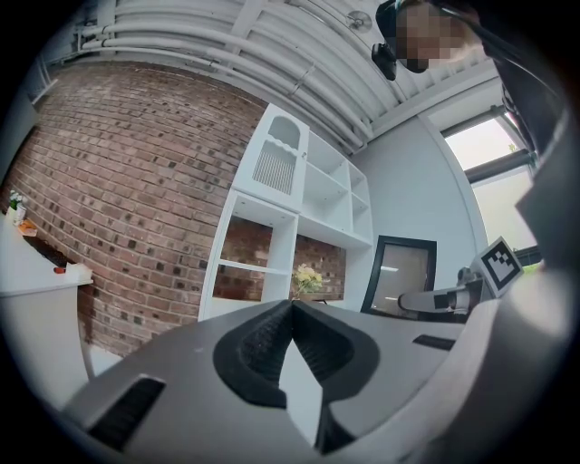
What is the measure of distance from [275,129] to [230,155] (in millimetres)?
349

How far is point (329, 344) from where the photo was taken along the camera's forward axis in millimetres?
63

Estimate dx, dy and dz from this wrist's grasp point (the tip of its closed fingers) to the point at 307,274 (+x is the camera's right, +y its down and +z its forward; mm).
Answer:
(88, 174, 577)

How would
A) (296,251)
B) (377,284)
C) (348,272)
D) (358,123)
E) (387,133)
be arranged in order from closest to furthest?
(377,284), (296,251), (348,272), (358,123), (387,133)

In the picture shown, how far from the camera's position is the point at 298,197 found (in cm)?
58.2

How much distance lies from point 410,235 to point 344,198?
0.672 m

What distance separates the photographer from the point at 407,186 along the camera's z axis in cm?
100.2

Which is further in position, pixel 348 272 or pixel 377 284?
pixel 348 272

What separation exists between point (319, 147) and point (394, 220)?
2.989ft

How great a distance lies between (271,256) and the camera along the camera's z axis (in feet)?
2.169

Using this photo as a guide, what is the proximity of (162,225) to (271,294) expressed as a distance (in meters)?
0.610

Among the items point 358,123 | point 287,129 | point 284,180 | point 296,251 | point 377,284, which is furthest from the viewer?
point 358,123

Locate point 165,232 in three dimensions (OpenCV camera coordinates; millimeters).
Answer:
(-589, 10, 521)

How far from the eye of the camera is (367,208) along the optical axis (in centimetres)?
100.6

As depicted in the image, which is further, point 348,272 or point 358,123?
point 358,123

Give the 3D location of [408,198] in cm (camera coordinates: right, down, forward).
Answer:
(106.4, -29.0, 98.0)

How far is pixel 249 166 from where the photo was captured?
1.592 ft

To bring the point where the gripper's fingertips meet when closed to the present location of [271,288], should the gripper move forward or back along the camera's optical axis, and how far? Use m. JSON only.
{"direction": "forward", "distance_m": 0.463}

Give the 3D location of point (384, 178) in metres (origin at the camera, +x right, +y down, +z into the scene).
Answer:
(1.008, -0.544, 1.225)

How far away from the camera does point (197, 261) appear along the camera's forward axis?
1.916ft

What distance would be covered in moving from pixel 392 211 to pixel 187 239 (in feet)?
5.121

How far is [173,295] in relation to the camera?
19.20 inches

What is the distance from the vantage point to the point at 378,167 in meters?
1.315

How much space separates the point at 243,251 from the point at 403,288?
2.265 feet

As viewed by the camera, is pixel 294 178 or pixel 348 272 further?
pixel 348 272

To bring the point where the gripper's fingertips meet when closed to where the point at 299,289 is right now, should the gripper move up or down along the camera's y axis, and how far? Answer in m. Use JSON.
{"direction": "down", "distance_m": 0.244}

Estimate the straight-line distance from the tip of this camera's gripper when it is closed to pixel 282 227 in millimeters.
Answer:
540
